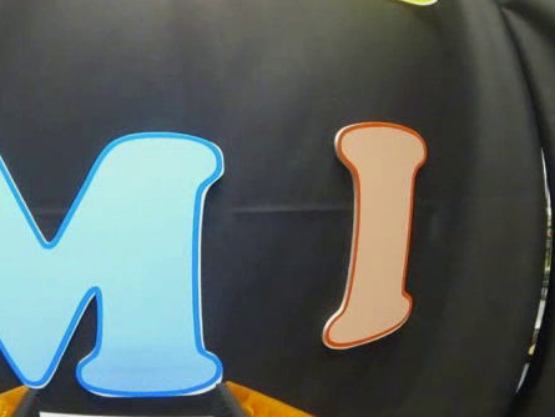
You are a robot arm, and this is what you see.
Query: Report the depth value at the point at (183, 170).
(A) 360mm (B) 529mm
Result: A
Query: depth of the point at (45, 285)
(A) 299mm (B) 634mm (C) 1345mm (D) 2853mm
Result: A
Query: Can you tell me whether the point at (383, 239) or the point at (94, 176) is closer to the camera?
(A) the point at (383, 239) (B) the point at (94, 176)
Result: B
